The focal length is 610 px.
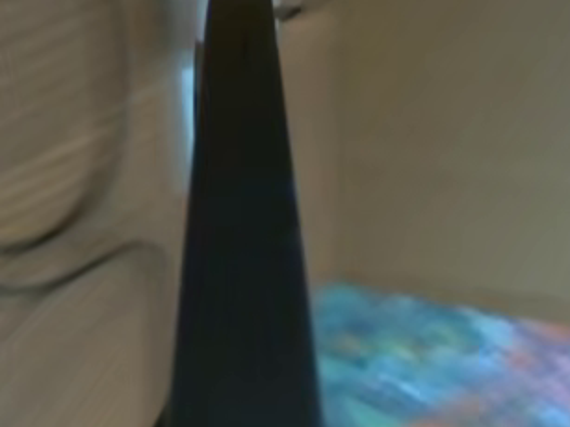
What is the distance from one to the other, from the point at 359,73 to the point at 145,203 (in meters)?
0.473

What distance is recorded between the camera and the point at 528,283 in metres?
0.868

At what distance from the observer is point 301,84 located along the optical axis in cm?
68.7

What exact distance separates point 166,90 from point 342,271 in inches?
23.52

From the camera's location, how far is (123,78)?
36.2 cm

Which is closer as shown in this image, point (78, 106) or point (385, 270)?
point (78, 106)

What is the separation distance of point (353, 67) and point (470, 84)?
0.485 feet

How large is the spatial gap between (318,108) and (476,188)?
245mm

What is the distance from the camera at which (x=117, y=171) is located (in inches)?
14.54

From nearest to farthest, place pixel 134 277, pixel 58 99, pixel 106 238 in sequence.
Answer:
1. pixel 58 99
2. pixel 106 238
3. pixel 134 277

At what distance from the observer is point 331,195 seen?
868 millimetres

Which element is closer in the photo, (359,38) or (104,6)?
(104,6)

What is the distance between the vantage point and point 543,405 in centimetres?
96.0

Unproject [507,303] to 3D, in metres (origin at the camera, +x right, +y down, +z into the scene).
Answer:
(0.318, 0.129, 0.892)

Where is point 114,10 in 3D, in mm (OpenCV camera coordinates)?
(-100, -118, 343)

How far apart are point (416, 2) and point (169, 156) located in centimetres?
44.7

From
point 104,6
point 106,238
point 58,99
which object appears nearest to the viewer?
point 58,99

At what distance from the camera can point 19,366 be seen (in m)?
0.309

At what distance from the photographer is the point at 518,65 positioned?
73.5cm

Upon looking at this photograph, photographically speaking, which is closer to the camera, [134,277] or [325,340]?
[134,277]

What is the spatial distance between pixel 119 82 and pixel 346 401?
866mm

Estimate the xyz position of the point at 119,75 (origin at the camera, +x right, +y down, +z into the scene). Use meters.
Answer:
(-0.100, -0.084, 0.358)

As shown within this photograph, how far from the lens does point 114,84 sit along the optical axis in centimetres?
35.5
